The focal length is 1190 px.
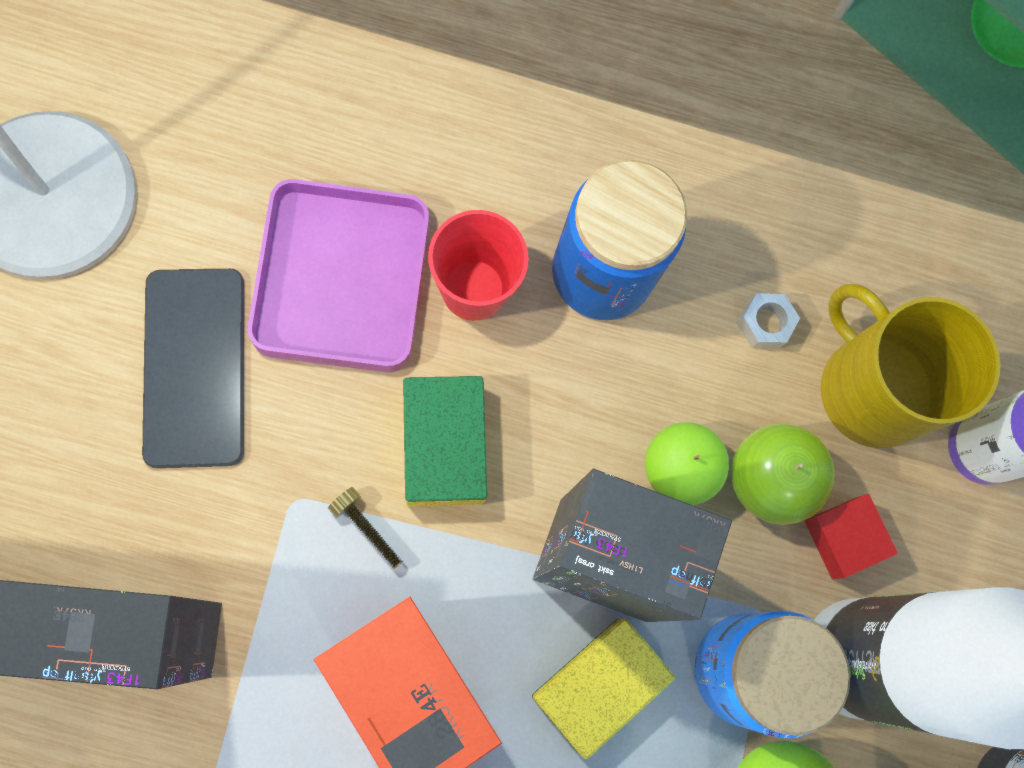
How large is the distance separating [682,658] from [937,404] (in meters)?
0.276

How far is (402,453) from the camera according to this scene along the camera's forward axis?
89.9 cm

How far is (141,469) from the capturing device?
88.2 centimetres

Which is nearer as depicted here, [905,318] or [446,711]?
[446,711]

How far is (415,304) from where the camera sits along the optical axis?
0.899 metres

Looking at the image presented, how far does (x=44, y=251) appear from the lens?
2.927 feet

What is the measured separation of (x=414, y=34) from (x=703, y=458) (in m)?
1.220

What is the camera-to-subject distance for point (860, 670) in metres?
0.771

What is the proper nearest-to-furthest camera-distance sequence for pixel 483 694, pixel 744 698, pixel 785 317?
pixel 744 698, pixel 483 694, pixel 785 317

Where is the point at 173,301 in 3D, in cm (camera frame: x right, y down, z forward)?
(-25.5, -6.2, 90.1)

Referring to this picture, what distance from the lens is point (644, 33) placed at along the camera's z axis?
1906mm

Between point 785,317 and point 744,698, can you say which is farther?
point 785,317

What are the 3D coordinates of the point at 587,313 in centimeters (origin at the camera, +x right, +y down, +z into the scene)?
(5.8, -5.4, 91.6)

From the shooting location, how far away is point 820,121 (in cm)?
189.7

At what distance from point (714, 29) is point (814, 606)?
4.134 feet

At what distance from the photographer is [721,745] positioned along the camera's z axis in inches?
34.31

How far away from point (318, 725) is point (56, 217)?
1.392 ft
